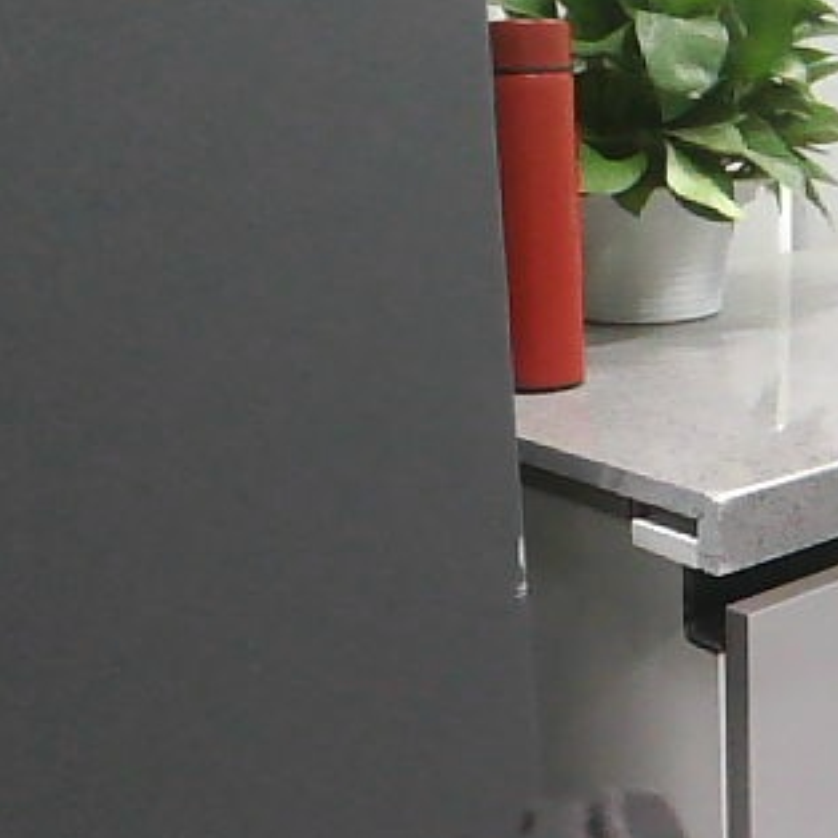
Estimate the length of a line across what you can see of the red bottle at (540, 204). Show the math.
Physical size ≈ 23.7 cm
Edges: (529, 18), (551, 389)
Size in pixels = √((551 − 529)² + (389 − 18)²) = 372 px
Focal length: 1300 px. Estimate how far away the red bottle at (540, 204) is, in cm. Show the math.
Depth = focal length × physical size / size in pixels = 1300 × 23.7 / 372 = 82.8 cm
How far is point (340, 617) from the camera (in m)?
0.501
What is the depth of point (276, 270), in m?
0.465
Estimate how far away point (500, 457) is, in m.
0.536
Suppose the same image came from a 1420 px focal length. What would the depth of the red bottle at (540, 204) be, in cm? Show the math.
Depth = focal length × physical size / size in pixels = 1420 × 23.7 / 372 = 90.5 cm
